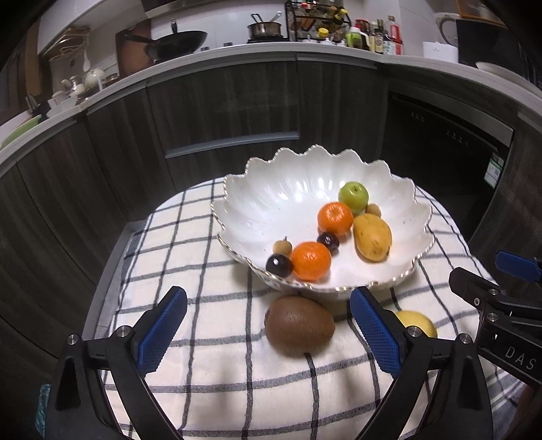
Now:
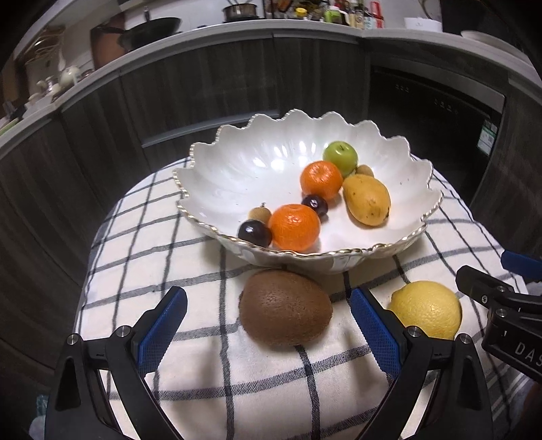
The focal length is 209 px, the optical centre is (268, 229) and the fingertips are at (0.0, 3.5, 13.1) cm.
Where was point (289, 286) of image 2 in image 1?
[303, 308]
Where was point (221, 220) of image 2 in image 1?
[250, 250]
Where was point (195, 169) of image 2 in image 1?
[228, 201]
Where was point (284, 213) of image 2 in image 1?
[303, 250]
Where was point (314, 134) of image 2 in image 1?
[332, 171]
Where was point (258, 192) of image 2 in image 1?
[280, 223]
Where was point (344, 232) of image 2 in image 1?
[351, 265]
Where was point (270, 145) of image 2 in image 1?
[293, 179]
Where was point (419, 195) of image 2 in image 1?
[417, 237]
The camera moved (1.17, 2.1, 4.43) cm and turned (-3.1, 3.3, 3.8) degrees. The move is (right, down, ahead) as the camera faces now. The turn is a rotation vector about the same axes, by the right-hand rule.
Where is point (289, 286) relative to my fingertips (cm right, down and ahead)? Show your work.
Match in image 1: (303, 308)
Lens distortion: small
Without the rotation = (303, 308) rotated by (3.1, -3.3, -3.8) degrees = (295, 293)
Disparity in y = 293 - 286 = 7 px, too small to triangulate
Estimated depth: about 12.4 cm
Right of the camera = (x - centre x) * depth / focal length = (289 - 268) * 12.4 / 209 = 1.2 cm
Down from the camera = (y - centre y) * depth / focal length = (286 - 229) * 12.4 / 209 = 3.4 cm
From the fingertips = (right, down, depth) - fingertips = (1.2, 3.4, 12.4) - (0.0, 3.5, 13.1) = (1.2, -0.1, -0.7) cm
Would the fingertips close on that exact spot? yes
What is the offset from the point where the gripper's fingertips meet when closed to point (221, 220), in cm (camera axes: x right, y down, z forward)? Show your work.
Match in image 1: (250, 250)
Lens distortion: small
Without the rotation = (250, 250) rotated by (3.1, -3.3, -3.8) degrees = (239, 240)
Disparity in y = 240 - 220 = 20 px
Pixels from centre = 240 - 229 = 11 px
Depth = (focal length * move down - pixels from centre * move ahead) / disparity = (209 * 2.1 - 11 * 4.43) / 20 = (438.9 - 48.73) / 20 = 390.17 / 20 = 19.5 cm
Right of the camera = (x - centre x) * depth / focal length = (221 - 268) * 19.5 / 209 = -4.4 cm
Down from the camera = (y - centre y) * depth / focal length = (220 - 229) * 19.5 / 209 = -0.8 cm
From the fingertips = (right, down, depth) - fingertips = (-4.4, -0.8, 19.5) - (0.0, 3.5, 13.1) = (-4.4, -4.3, 6.4) cm
Would the fingertips close on that exact spot? no
